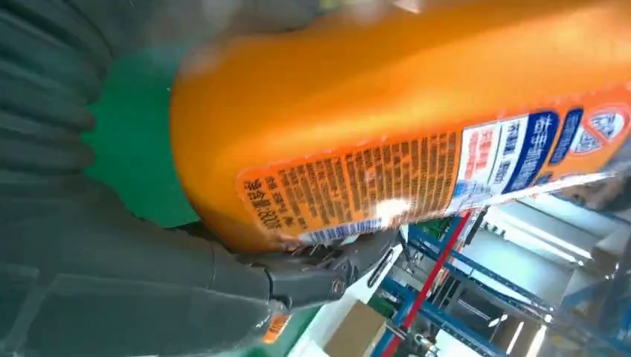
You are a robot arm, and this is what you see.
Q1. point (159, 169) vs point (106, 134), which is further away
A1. point (159, 169)

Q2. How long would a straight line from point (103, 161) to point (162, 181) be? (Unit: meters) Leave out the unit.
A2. 0.056

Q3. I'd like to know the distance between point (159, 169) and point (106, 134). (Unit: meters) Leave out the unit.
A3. 0.057

